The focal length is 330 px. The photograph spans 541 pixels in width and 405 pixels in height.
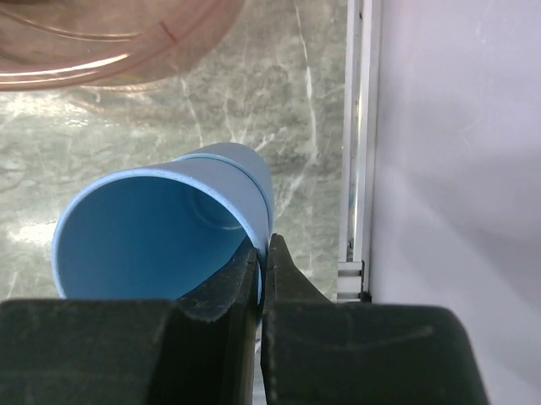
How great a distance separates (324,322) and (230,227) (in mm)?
217

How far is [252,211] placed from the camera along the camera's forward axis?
0.450ft

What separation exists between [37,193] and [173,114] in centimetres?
17.4

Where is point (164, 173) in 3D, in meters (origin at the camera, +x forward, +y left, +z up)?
(0.118, 0.037, 0.010)

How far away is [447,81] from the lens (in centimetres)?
25.1

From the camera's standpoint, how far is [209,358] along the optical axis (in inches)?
2.11

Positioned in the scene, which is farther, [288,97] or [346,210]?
[346,210]

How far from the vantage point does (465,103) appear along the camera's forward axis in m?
0.230

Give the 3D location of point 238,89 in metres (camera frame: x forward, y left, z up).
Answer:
(0.349, 0.034, 0.119)

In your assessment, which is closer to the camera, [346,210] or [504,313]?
[504,313]

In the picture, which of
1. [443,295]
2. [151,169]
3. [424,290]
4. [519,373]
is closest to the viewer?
[151,169]

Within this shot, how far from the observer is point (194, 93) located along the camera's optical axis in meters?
0.349

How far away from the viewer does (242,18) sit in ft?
1.105

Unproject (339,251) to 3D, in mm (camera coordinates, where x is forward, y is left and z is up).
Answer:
(396, -83, -59)

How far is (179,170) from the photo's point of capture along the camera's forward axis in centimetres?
12.3

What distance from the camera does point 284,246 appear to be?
12.7 cm

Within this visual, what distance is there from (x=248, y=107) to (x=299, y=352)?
1.122ft

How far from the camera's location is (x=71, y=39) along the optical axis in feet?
1.110

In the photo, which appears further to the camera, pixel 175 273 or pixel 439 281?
pixel 439 281

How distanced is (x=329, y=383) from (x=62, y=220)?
0.129 metres

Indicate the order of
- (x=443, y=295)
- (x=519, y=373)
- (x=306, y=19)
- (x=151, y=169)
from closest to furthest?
(x=151, y=169) < (x=519, y=373) < (x=443, y=295) < (x=306, y=19)

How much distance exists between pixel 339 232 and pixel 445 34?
219 mm

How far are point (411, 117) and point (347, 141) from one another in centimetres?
7.2
